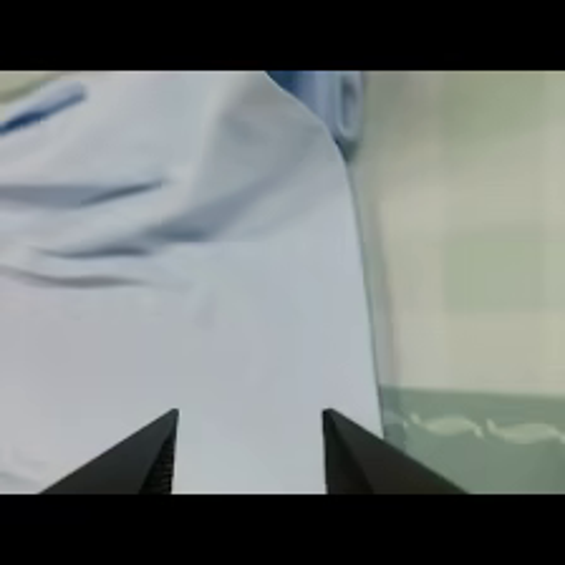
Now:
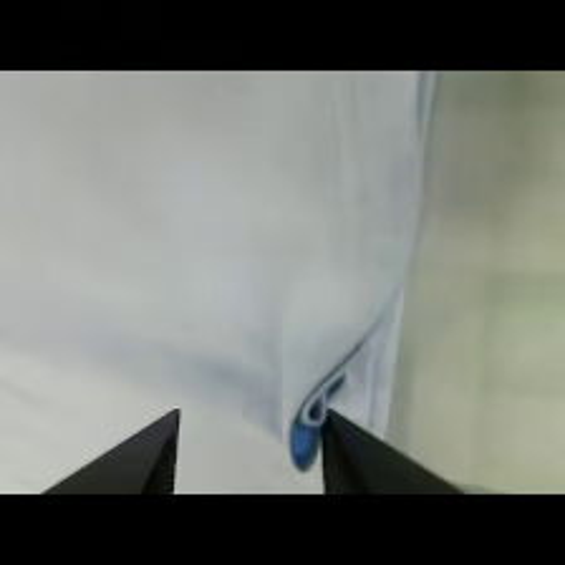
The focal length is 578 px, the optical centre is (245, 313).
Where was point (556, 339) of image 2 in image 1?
[505, 266]
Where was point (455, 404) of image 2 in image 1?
[450, 333]
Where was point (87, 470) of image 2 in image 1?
on the gripper
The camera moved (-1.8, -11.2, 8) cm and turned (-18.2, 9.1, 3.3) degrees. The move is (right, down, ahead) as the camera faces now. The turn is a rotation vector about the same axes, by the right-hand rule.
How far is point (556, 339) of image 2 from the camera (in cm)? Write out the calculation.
In image 1: (505, 266)
Lens distortion: small
With the camera's turn undone = (505, 266) rotated by (18.2, -9.1, -3.3) degrees = (408, 65)
Shift in y = 65 − 339 = -274 px
Pixels from centre = 65 − 313 = -248 px
Depth = (focal length × move down − pixels from centre × move ahead) ÷ shift = (578 × (-11.2) − (-248) × 8) ÷ (-274) = (-6473.6 − (-1984)) ÷ (-274) = -4489.6 ÷ (-274) = 16.4 cm
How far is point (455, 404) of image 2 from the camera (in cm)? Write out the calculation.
In image 1: (450, 333)
Lens distortion: small
With the camera's turn undone = (450, 333) rotated by (18.2, -9.1, -3.3) degrees = (353, 138)
Shift in y = 138 − 404 = -266 px
Pixels from centre = 138 − 313 = -175 px
Depth = (focal length × move down − pixels from centre × move ahead) ÷ shift = (578 × (-11.2) − (-175) × 8) ÷ (-266) = (-6473.6 − (-1400)) ÷ (-266) = -5073.6 ÷ (-266) = 19.1 cm
